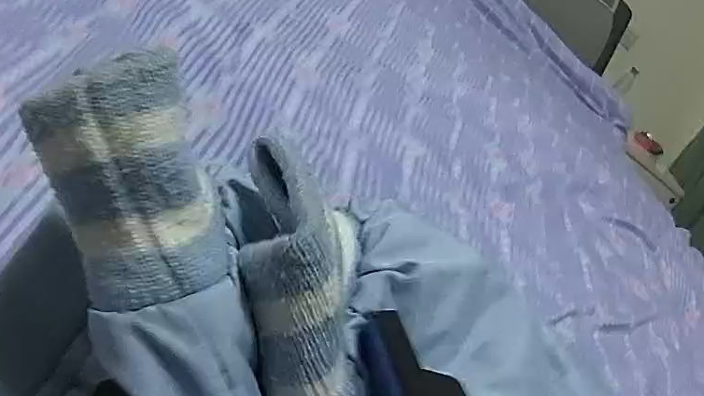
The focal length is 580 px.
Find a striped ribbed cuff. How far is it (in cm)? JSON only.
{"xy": [133, 192], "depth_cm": 8.0}
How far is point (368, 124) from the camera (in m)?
0.441
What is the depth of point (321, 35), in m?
0.524
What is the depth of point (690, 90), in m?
1.727
